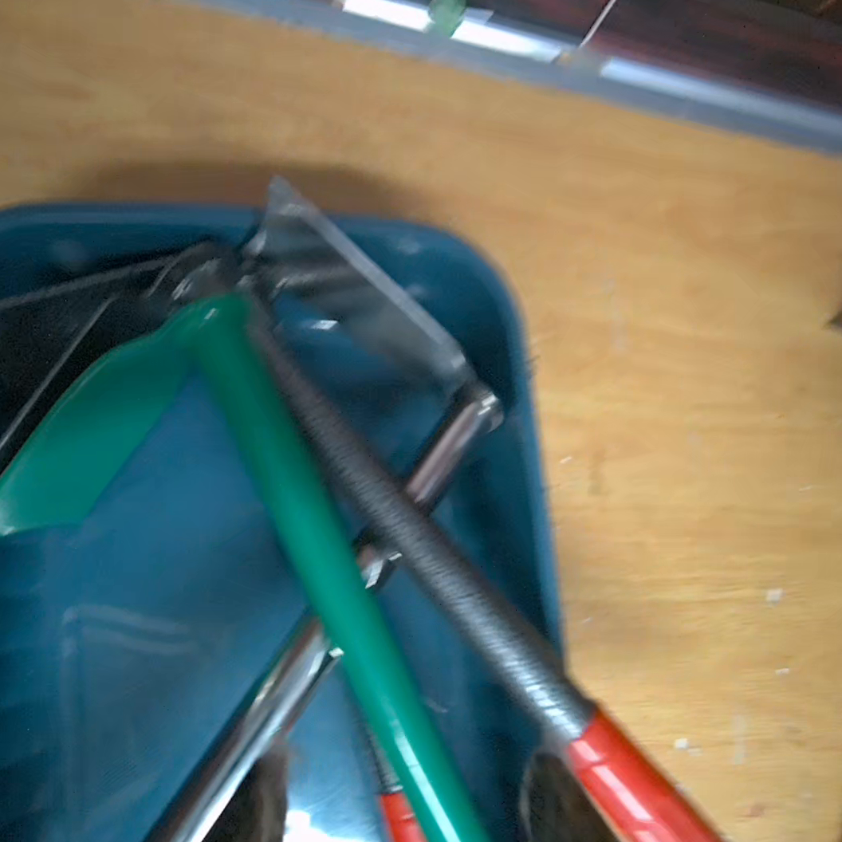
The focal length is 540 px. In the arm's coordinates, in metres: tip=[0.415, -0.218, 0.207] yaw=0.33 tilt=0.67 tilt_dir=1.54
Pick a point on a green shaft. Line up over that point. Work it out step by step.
Green shaft: at (274, 452)
Spot straight below the gripper: (309, 659)
Offset right in the image ≈ -0.016 m
Offset up in the image ≈ 0.072 m
Image right, in the arm's axes = (cos(yaw), sin(yaw)) = (cos(0.33), sin(0.33)) = (0.946, 0.324)
Image up, in the arm's axes = (-sin(yaw), cos(yaw)) = (-0.324, 0.946)
Move = offset right * image right + offset up * image up = -0.016 * (0.946, 0.324) + 0.072 * (-0.324, 0.946) = (-0.038, 0.063) m
Target = tip + move = (0.415, -0.218) + (-0.038, 0.063) = (0.377, -0.155) m
Length of the move = sqrt((-0.038)^2 + 0.063^2) = 0.074 m
Lined up before moving (within 0.02 m)? 0.074 >= 0.02, so no
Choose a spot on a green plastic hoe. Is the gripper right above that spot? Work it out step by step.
Green plastic hoe: at (104, 415)
Spot straight below the gripper: (309, 659)
Offset right in the image ≈ -0.082 m
Offset up in the image ≈ 0.090 m
Image right, in the arm's axes = (cos(yaw), sin(yaw)) = (cos(0.33), sin(0.33)) = (0.946, 0.324)
Image up, in the arm's axes = (-sin(yaw), cos(yaw)) = (-0.324, 0.946)
Move = offset right * image right + offset up * image up = -0.082 * (0.946, 0.324) + 0.090 * (-0.324, 0.946) = (-0.107, 0.059) m
Target = tip + move = (0.415, -0.218) + (-0.107, 0.059) = (0.308, -0.159) m
Length of the move = sqrt((-0.107)^2 + 0.059^2) = 0.122 m
Lined up (within 0.02 m)? 0.122 >= 0.02, so no
